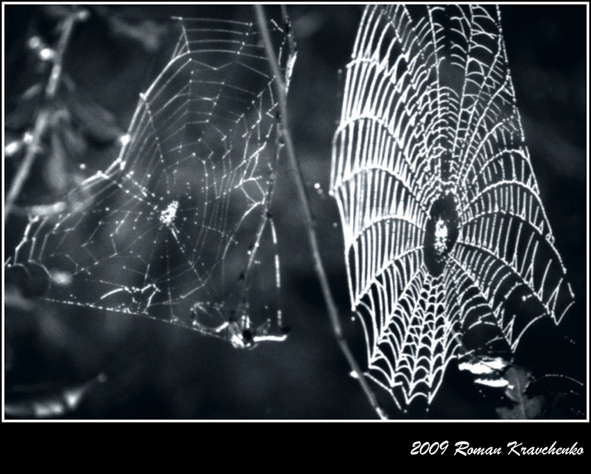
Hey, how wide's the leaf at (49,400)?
16 millimetres

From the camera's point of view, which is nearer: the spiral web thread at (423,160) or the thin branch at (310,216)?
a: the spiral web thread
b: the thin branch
b

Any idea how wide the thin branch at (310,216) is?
4 millimetres

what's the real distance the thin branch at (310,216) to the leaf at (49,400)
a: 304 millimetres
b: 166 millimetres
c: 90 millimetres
b

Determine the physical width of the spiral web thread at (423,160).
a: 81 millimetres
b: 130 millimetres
b

